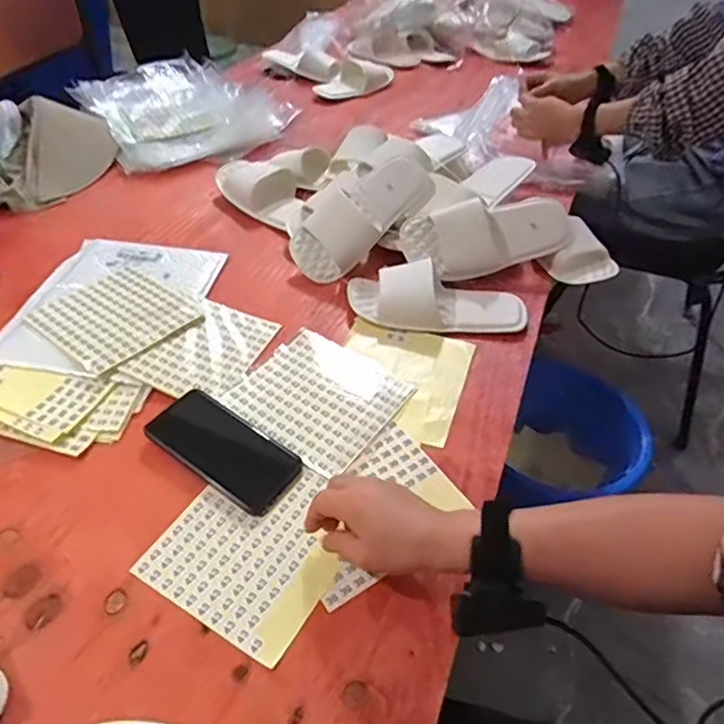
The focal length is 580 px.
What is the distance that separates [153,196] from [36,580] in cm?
66.6

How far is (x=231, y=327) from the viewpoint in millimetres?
739

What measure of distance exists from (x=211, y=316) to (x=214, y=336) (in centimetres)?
3.6

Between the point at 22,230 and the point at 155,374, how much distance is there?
425 mm

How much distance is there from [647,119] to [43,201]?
0.982 m

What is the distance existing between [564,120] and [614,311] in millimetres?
575

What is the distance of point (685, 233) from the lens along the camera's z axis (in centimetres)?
105.6

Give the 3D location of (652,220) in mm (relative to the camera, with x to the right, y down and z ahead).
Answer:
(528, -258, 1040)

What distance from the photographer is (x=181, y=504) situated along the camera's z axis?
0.566 meters

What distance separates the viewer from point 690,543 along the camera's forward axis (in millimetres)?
396

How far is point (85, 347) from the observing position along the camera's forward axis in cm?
68.8

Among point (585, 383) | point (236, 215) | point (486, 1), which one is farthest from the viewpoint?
point (486, 1)

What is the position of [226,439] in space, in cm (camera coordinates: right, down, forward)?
(-14.0, 8.0, 60.3)

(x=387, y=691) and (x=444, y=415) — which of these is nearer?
(x=387, y=691)

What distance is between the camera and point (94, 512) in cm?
55.6

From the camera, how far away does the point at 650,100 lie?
88.4 cm

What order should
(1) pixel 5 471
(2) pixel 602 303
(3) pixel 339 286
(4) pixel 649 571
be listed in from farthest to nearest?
(2) pixel 602 303, (3) pixel 339 286, (1) pixel 5 471, (4) pixel 649 571

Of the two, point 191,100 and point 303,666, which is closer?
point 303,666

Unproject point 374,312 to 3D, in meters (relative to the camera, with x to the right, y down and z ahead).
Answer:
(0.016, -0.064, 0.744)

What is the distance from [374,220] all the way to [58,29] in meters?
1.336

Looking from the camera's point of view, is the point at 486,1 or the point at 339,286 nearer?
the point at 339,286

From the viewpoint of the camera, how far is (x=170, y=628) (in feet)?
1.588

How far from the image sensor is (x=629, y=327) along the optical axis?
4.927ft
